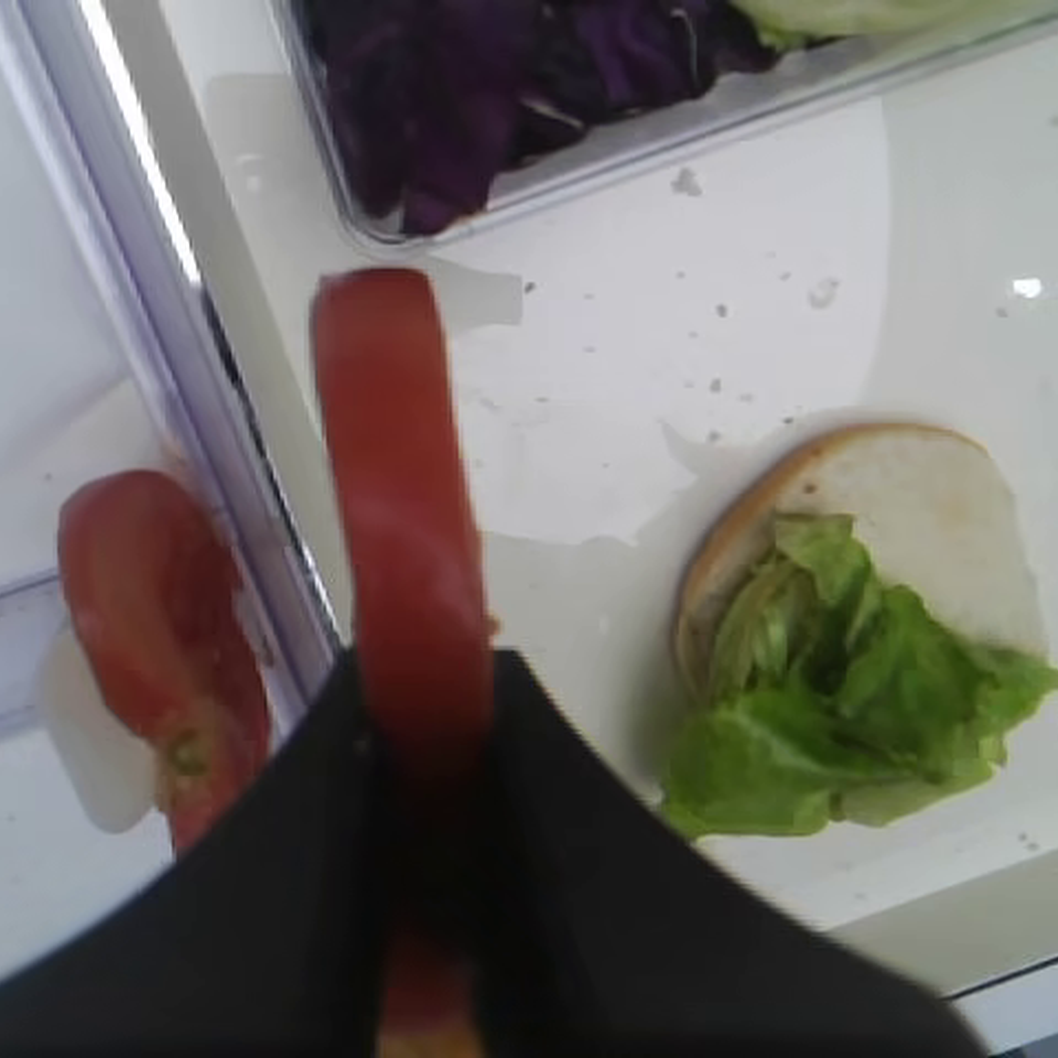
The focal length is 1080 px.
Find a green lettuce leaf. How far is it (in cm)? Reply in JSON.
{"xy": [851, 710], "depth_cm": 23.5}
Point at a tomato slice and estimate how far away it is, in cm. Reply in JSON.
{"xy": [150, 583], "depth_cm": 18.9}
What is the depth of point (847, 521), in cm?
22.9
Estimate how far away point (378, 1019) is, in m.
0.098
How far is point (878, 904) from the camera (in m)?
0.296
